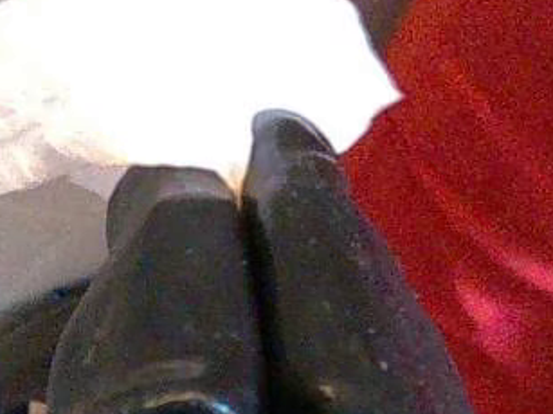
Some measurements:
what is distance of the spot at (265,222) to the camera
Measure in cm. A rough figure will do. Number only. Answer: 7
What's the camera's distance to the spot at (251,153)? Measure in cm. A rough figure will do. Number only. Answer: 9
how far is the spot at (229,198) from the spot at (339,36) in real life
Measure in cm. A rough figure will do. Number only. Answer: 5
Depth to the spot at (229,198), please. Measure in cm. A rough figure will do. Number only. Answer: 7
Give me the depth of the spot at (353,47). Measure in cm. A rough figure will do. Number only. Answer: 11
